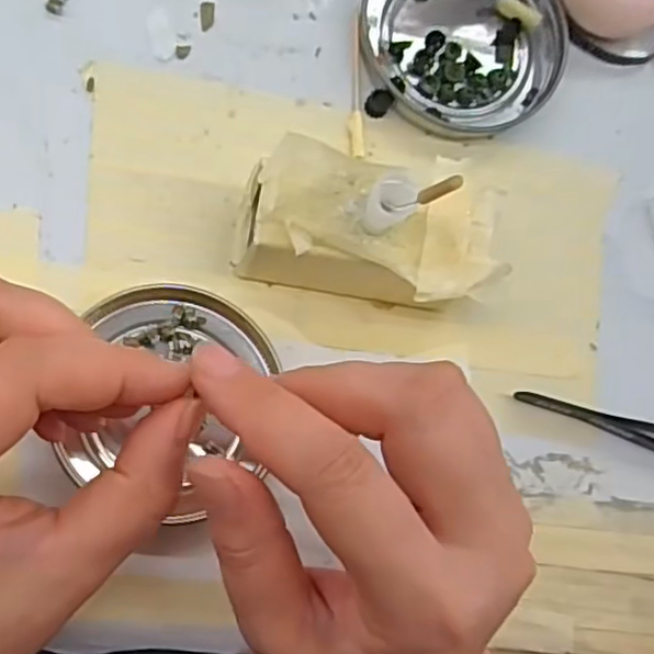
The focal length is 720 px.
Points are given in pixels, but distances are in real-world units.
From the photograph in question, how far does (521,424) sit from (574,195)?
9.2 cm

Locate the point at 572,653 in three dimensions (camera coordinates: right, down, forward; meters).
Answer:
(0.088, 0.119, 0.258)

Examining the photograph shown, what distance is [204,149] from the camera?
0.273 m

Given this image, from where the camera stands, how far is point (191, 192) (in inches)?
10.54

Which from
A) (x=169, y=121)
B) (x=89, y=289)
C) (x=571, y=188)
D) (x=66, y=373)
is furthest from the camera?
(x=571, y=188)

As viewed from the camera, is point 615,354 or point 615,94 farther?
point 615,94

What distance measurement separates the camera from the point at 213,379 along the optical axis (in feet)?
0.553

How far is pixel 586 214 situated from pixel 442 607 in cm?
19.6

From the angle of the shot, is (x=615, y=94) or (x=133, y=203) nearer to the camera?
(x=133, y=203)

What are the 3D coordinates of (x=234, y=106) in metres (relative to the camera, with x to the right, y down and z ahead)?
(-0.036, -0.079, 0.281)

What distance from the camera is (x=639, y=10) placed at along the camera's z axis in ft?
1.033

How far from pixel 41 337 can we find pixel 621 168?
0.805 ft

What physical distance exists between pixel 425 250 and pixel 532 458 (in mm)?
90

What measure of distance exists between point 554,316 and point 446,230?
6.8 centimetres

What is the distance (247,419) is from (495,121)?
19.0 centimetres

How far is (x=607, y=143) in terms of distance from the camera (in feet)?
1.041

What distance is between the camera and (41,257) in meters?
0.247

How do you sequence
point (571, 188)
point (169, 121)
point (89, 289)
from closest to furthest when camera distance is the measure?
1. point (89, 289)
2. point (169, 121)
3. point (571, 188)

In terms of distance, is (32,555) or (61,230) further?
(61,230)

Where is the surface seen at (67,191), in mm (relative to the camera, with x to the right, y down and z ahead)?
(-92, -47, 256)

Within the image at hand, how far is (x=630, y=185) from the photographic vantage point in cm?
31.5

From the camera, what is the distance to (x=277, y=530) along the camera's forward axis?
6.52 inches

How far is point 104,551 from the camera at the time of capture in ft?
0.532
